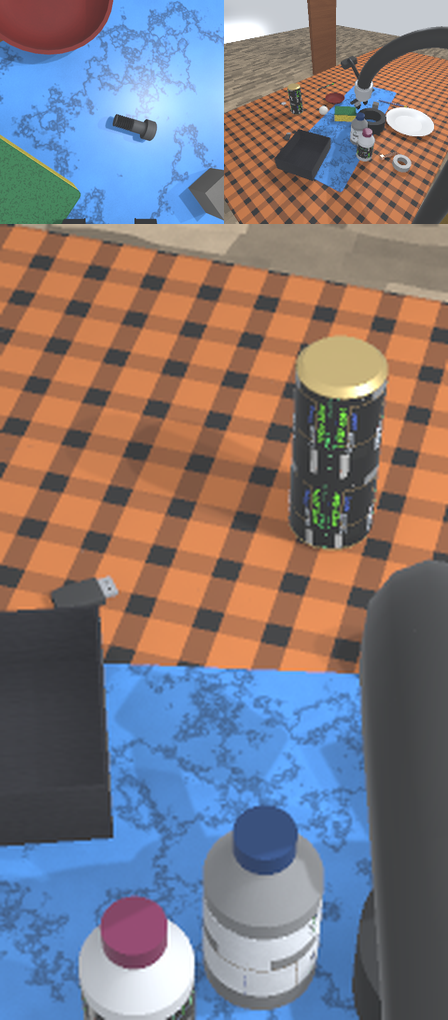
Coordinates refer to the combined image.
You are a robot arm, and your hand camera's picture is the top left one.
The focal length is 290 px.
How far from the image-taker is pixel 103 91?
227 millimetres

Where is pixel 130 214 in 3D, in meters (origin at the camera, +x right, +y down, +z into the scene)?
(0.014, 0.078, 0.222)

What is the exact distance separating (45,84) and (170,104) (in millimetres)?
100

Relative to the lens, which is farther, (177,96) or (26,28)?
(177,96)

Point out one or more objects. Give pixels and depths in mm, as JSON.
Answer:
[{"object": "cube", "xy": [218, 193], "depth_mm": 213}, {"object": "bolt", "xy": [136, 127], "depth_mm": 217}, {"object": "sponge", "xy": [9, 185], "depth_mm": 168}]

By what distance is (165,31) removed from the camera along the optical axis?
0.803 ft

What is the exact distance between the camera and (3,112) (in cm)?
20.9

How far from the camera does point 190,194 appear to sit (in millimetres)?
235

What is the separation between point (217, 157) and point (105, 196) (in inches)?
3.97

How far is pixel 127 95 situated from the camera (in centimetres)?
23.1

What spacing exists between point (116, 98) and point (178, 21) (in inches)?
3.46

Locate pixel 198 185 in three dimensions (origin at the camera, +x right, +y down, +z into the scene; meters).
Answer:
(0.068, 0.057, 0.227)

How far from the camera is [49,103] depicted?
0.22 metres

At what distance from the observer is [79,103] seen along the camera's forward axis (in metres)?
0.22

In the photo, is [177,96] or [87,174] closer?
[87,174]

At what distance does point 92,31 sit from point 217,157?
5.68 inches

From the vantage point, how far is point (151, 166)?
23.0 cm
